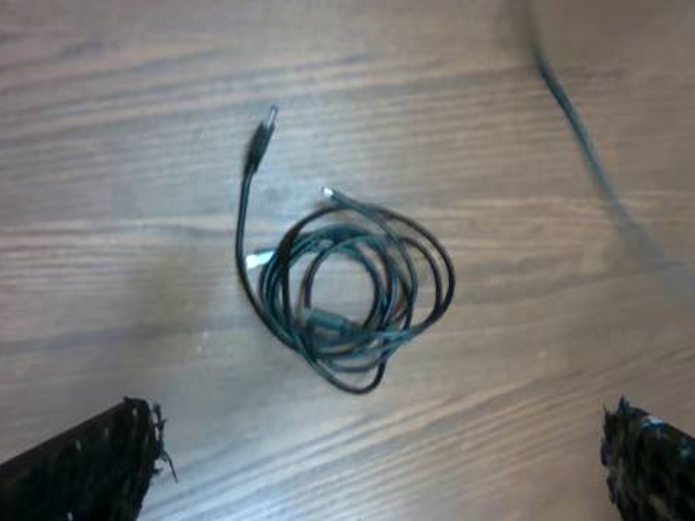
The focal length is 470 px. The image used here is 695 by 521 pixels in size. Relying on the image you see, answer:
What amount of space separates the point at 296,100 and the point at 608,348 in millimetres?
361

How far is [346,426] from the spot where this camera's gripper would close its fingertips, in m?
0.29

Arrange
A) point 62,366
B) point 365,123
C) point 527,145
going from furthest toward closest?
point 527,145 > point 365,123 > point 62,366

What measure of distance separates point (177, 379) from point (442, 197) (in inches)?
9.61

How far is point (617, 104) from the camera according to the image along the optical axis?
432mm

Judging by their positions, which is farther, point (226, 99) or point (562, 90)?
point (562, 90)

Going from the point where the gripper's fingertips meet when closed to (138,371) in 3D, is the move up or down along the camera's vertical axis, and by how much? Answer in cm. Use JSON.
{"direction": "down", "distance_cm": 4.2}

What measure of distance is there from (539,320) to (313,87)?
276 mm

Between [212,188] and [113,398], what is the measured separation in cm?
15.7

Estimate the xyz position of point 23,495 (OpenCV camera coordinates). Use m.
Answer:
(-0.044, 0.032, 0.067)

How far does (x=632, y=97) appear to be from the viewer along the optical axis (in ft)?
1.43

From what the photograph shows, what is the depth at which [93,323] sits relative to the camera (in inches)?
12.81

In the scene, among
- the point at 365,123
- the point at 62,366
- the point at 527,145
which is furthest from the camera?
the point at 527,145

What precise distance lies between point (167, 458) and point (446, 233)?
267 millimetres

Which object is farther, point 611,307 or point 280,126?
point 611,307

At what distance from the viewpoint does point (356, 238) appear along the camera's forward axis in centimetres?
36.3

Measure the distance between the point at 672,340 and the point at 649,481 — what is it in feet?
1.53

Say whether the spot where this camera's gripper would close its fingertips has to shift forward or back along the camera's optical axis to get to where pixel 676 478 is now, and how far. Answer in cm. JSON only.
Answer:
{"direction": "back", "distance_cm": 2.4}

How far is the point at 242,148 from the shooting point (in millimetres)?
348

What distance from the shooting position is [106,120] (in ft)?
1.07

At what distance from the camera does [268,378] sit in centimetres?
35.3

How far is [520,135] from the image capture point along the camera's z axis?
1.329 feet

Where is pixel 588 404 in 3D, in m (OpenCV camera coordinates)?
(0.228, 0.136, 0.424)

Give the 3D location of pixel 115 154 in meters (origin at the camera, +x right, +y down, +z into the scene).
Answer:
(-0.155, -0.071, 0.328)

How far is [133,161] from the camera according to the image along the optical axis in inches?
13.02

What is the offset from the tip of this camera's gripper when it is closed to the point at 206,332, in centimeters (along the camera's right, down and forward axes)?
(-10.6, 1.7, 24.7)

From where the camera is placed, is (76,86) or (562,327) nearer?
(76,86)
